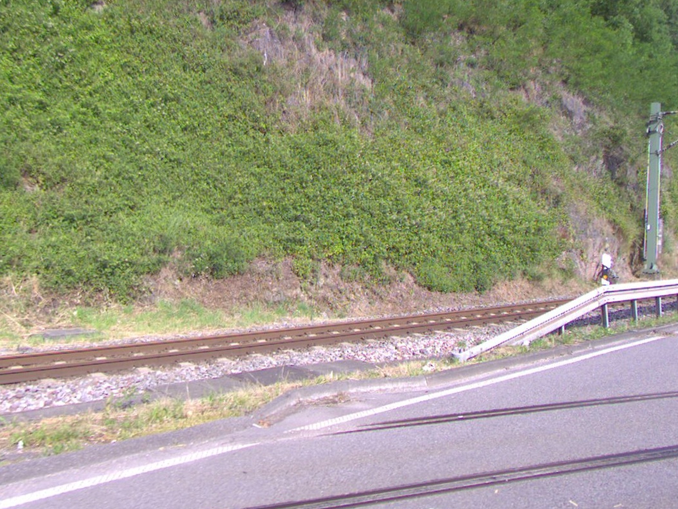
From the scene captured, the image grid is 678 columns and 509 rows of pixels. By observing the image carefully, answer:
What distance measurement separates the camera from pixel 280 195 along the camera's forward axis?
1778 cm

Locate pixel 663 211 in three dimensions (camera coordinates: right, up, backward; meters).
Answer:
(14.85, 1.95, -31.44)

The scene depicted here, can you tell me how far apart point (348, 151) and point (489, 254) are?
18.4ft

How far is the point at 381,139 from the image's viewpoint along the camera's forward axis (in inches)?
879

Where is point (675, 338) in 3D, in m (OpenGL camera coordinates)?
(5.41, -1.30, -11.11)

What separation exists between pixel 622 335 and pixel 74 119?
13949 mm

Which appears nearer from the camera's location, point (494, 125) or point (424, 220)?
point (424, 220)

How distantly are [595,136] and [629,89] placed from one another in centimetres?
902

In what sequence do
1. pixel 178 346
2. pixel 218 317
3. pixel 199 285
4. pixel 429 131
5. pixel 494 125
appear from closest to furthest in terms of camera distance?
pixel 178 346, pixel 218 317, pixel 199 285, pixel 429 131, pixel 494 125

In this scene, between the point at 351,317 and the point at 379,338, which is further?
the point at 351,317

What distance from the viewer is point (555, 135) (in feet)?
96.4

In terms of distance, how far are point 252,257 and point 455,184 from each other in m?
9.99

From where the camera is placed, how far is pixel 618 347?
9.90m

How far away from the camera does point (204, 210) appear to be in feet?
53.3

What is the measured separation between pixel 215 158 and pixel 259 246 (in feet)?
12.8

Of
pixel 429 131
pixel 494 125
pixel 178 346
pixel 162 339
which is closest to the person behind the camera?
pixel 178 346

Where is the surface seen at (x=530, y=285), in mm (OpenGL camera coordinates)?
(6333, -990, -22289)

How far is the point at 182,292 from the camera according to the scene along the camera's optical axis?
13.3 m

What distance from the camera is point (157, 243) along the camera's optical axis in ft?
45.2

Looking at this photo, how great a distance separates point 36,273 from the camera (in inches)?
466

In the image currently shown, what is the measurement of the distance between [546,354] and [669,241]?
2778 centimetres

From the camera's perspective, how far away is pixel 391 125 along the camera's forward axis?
24.0 m

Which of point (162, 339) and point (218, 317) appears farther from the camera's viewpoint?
point (218, 317)
